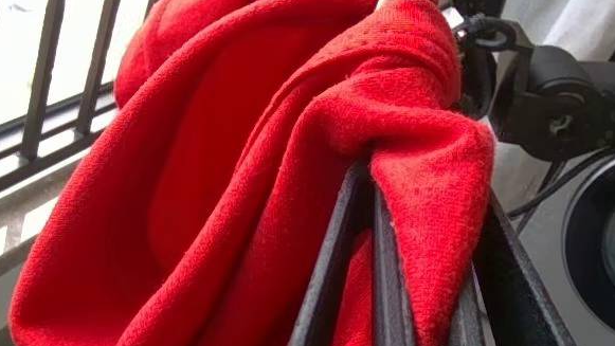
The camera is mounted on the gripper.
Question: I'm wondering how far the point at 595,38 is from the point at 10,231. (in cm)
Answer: Approx. 86.3 cm.

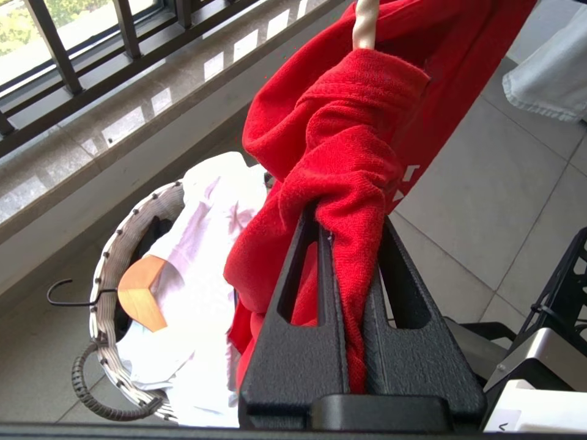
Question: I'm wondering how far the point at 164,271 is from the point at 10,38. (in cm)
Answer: Approx. 43.4 cm.

